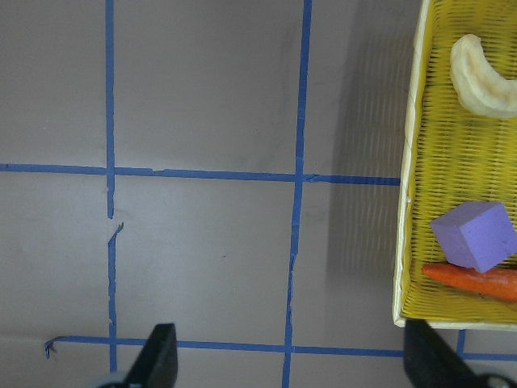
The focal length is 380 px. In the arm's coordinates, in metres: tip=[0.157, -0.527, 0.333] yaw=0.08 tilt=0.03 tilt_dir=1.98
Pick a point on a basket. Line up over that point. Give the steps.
Basket: at (460, 153)
Going straight down, the gripper lands at: (273, 219)
Offset right in the image ~ 0.235 m
Offset up in the image ~ 0.080 m
Image right, in the arm's axes = (cos(yaw), sin(yaw)) = (cos(0.08), sin(0.08)) = (0.997, 0.080)
Image up, in the arm's axes = (-sin(yaw), cos(yaw)) = (-0.080, 0.997)
Move = offset right * image right + offset up * image up = 0.235 * (0.997, 0.080) + 0.080 * (-0.080, 0.997) = (0.228, 0.099) m
New position = tip + move = (0.157, -0.527) + (0.228, 0.099) = (0.385, -0.428) m
Distance to move = sqrt(0.228**2 + 0.099**2) = 0.249 m
Lined up already (within 0.02 m)? 0.249 >= 0.02, so no
